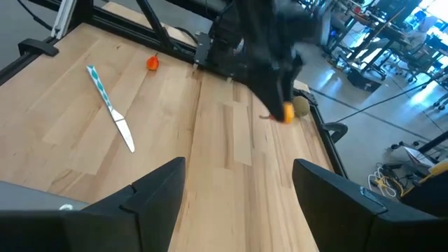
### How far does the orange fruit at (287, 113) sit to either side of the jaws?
Right: 84 mm.

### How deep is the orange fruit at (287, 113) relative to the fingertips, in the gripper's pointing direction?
221 mm.

